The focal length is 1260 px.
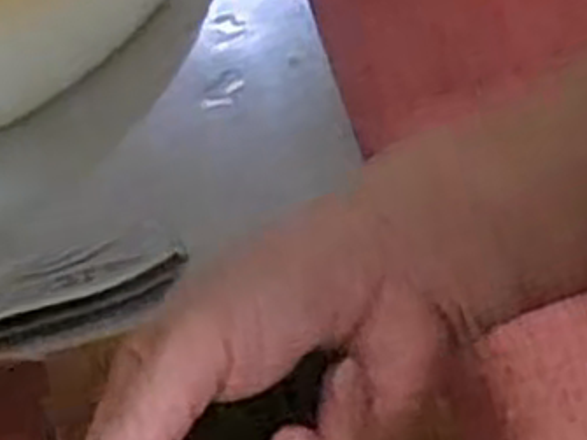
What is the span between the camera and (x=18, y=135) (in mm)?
615

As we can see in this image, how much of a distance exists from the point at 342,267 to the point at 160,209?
0.275 metres

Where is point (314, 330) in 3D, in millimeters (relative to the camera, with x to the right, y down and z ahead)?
(6, 31, 353)

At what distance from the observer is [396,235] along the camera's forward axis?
361mm

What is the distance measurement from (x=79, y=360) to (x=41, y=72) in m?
0.165

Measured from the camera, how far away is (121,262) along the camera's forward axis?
55.1 cm

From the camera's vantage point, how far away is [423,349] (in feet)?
1.178

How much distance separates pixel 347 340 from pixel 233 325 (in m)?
0.034

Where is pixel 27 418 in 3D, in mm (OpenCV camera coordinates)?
(-99, 73, 464)

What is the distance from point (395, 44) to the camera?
171.8 centimetres

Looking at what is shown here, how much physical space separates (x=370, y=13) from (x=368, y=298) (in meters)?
1.388

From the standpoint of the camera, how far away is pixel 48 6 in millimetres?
616

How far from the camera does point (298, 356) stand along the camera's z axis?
0.353 meters

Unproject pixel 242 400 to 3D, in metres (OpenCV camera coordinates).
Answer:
(-0.014, 0.050, 0.350)

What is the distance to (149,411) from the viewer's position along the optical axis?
0.335 meters

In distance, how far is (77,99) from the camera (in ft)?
2.048

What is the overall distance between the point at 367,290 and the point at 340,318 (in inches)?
0.43

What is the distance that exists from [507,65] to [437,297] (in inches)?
57.52
